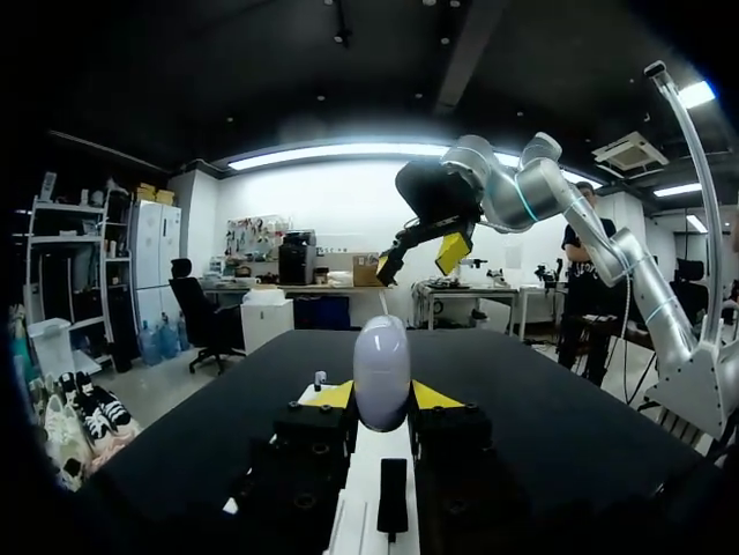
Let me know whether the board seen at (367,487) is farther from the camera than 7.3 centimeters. Yes.
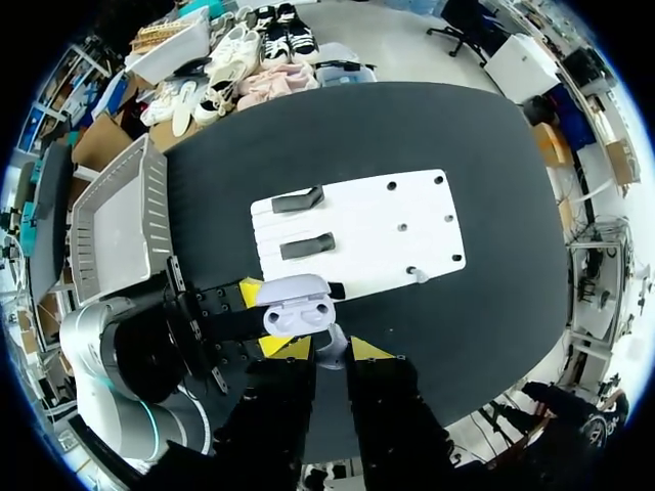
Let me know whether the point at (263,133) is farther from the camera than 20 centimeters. Yes.
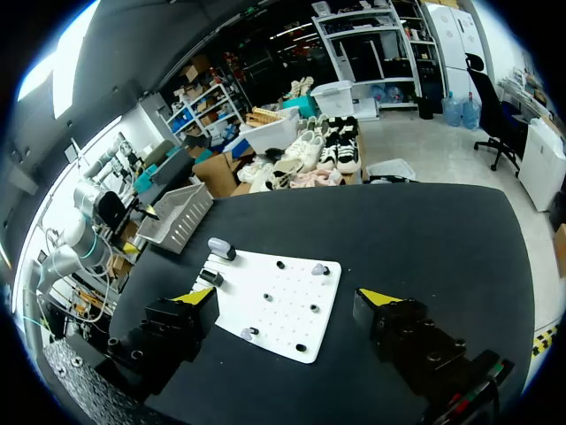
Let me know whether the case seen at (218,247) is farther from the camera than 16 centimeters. Yes.
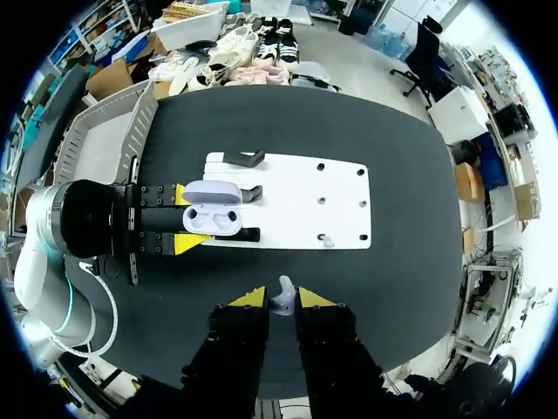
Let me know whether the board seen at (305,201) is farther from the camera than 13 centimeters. Yes.
